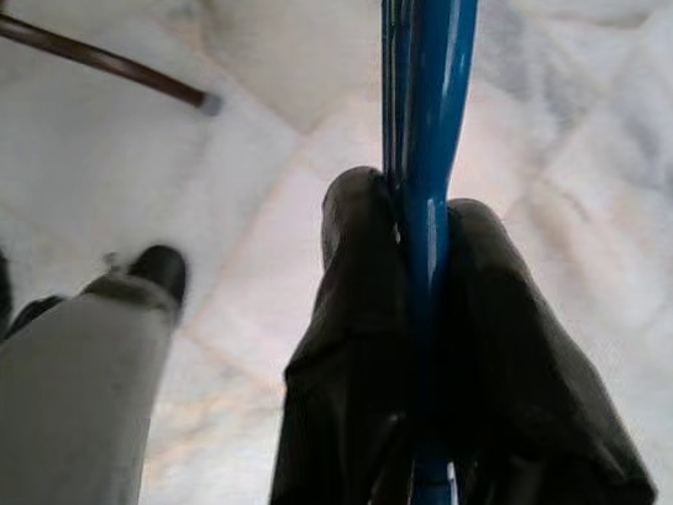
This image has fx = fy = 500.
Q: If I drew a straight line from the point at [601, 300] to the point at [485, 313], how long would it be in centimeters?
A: 78.0 centimetres
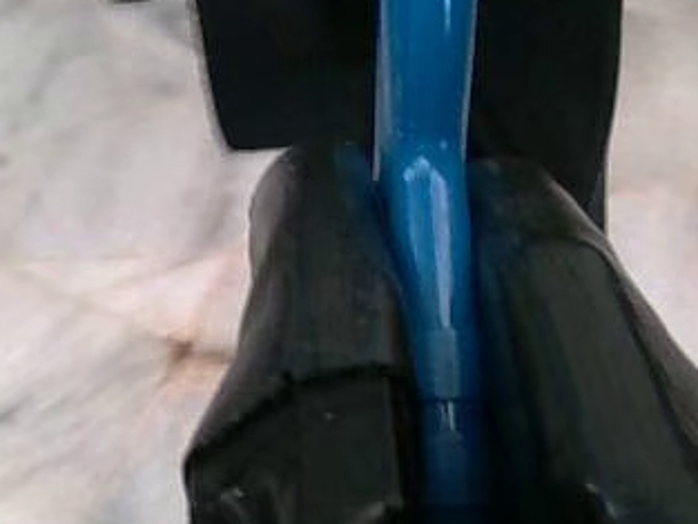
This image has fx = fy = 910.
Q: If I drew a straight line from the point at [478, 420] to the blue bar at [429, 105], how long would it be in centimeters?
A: 3.0 centimetres
